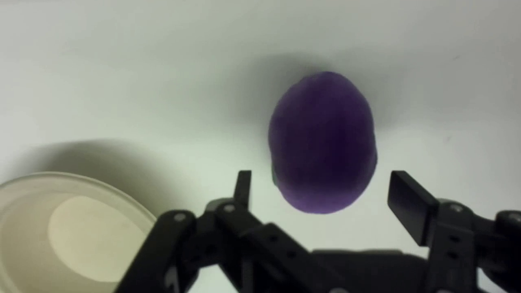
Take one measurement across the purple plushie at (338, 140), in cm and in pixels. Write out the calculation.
Physical size ≈ 5.8 cm
Opposite edges: (270, 149), (375, 136)
Apparent size = √((375 − 270)² + (149 − 136)²) = 106 px
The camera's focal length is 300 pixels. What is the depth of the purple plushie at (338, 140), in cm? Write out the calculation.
Depth = focal length × physical size / apparent size = 300 × 5.8 / 106 = 16.4 cm
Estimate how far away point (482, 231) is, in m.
0.113
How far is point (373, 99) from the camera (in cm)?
20.9
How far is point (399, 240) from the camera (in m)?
0.252
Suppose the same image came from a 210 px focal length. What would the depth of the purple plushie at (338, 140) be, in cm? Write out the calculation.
Depth = focal length × physical size / apparent size = 210 × 5.8 / 106 = 11.5 cm
